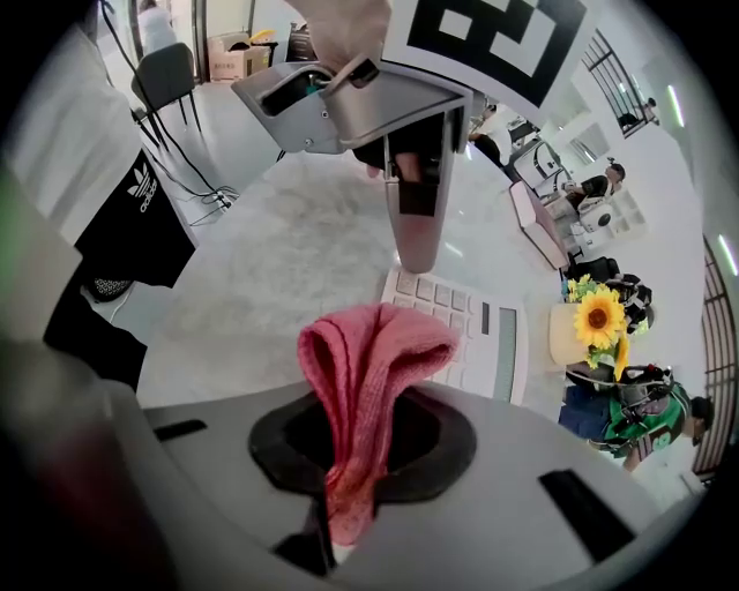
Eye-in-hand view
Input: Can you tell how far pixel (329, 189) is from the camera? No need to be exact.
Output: 0.15 meters
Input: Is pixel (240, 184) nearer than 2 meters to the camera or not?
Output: yes
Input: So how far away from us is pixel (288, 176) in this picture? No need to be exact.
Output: 0.14 meters
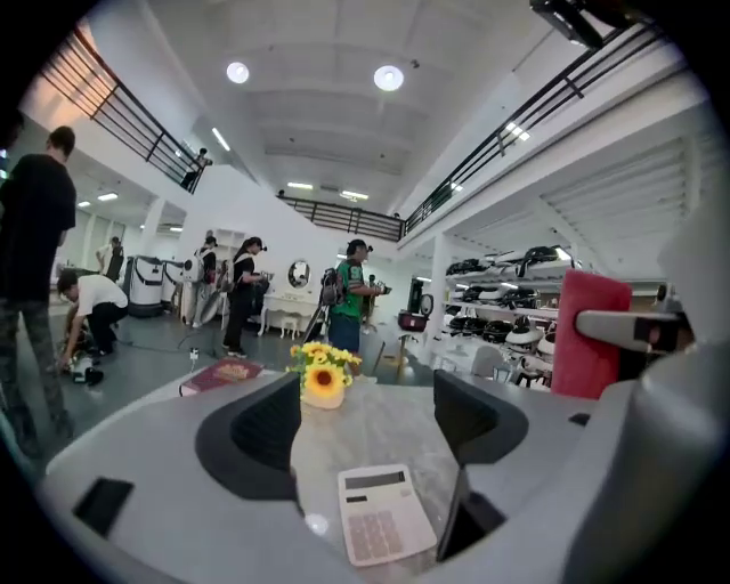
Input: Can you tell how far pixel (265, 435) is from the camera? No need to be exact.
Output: 0.05 meters
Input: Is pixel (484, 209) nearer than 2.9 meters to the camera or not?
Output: yes
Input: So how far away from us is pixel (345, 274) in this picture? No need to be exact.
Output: 1.52 meters
